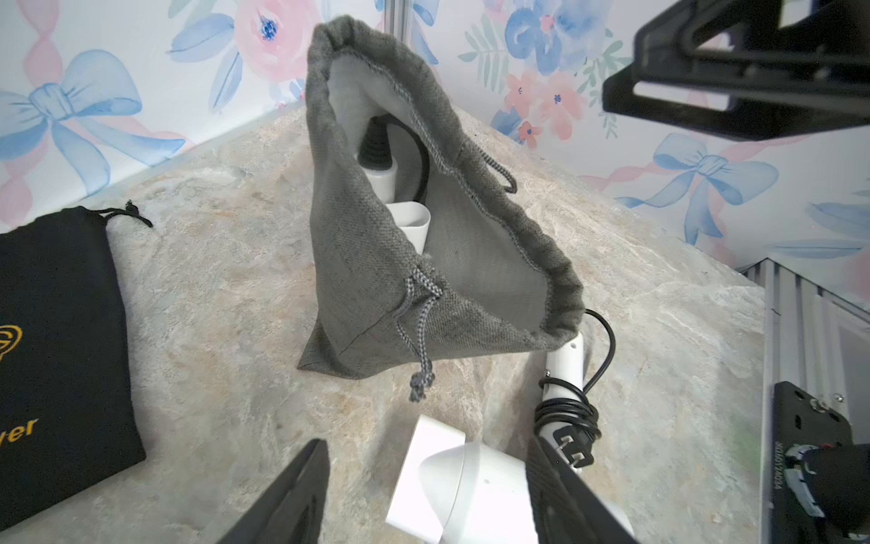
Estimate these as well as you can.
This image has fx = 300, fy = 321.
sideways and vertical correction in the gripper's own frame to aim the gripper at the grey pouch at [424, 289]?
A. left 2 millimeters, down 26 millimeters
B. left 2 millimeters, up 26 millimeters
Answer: B.
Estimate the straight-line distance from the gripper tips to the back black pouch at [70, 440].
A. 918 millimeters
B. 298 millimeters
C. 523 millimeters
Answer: B.
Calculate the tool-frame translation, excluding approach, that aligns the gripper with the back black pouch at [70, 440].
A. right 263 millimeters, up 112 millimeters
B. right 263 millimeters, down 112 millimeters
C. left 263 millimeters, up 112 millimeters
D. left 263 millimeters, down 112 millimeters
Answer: D.
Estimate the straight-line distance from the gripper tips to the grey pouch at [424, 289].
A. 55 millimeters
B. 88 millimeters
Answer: A.
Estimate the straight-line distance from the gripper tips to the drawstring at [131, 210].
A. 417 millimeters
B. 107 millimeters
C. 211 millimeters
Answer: A.
